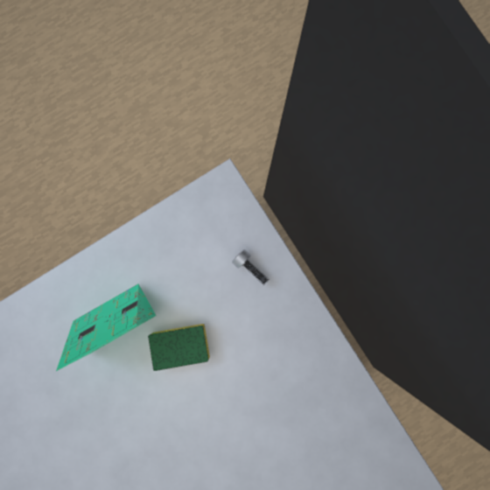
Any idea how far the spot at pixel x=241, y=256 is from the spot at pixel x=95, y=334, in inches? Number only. 11.9
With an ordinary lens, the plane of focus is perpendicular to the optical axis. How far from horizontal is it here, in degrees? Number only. 4
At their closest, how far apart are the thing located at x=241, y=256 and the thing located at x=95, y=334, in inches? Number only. 7.4
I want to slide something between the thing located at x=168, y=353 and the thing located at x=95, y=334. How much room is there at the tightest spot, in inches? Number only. 1.0
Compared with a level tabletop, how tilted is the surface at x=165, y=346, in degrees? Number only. 0
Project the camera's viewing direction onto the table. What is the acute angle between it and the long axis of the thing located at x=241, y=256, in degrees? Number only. 47
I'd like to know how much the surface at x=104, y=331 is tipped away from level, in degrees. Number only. 63
